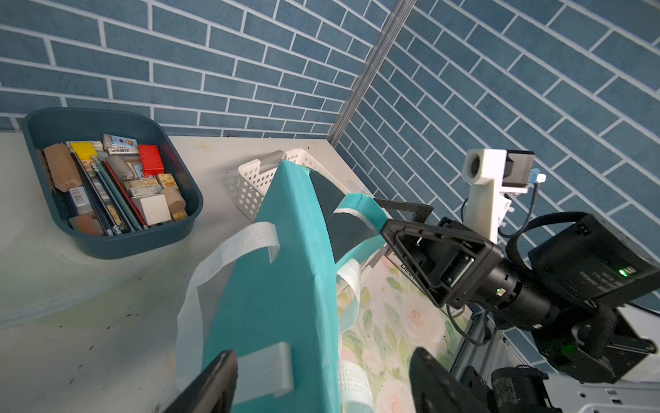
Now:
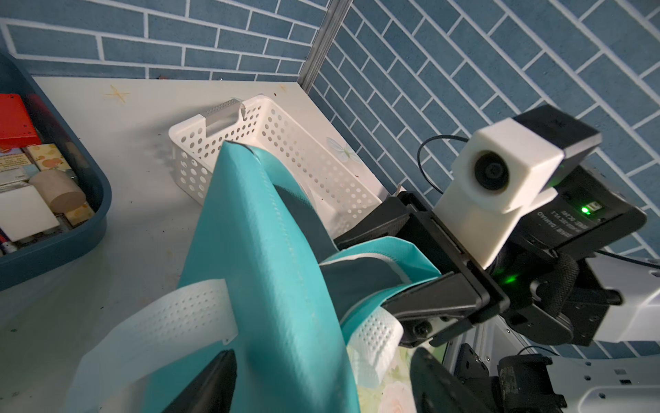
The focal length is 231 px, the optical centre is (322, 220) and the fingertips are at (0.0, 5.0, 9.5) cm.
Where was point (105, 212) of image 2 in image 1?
[198, 212]
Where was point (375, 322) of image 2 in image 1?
[353, 263]
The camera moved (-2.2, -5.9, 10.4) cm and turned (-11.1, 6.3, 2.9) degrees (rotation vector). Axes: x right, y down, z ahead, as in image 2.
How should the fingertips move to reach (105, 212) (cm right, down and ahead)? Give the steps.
In image 1: (198, 212)
Lens distortion: small
Corrected for the turn = (198, 212) rotated by (11.1, -6.3, -2.9) degrees = (158, 172)
Parallax in x = 158 - 105 = 53 px
Pixels from centre = 158 - 322 = -164 px
Depth = (focal length * move right - pixels from centre * move ahead) / parallax = (231 * (-2.2) - (-164) * 10.4) / 53 = (-508.2 - (-1705.6)) / 53 = 1197.4 / 53 = 22.6 cm
Right of the camera = (x - centre x) * depth / focal length = (105 - 322) * 22.6 / 231 = -21.2 cm
Down from the camera = (y - centre y) * depth / focal length = (212 - 220) * 22.6 / 231 = -0.8 cm
Offset = (right, down, depth) - fingertips = (-21.2, -0.8, 22.6) - (0.0, 5.0, 9.5) = (-21.2, -5.8, 13.1) cm
Between the fingers? no
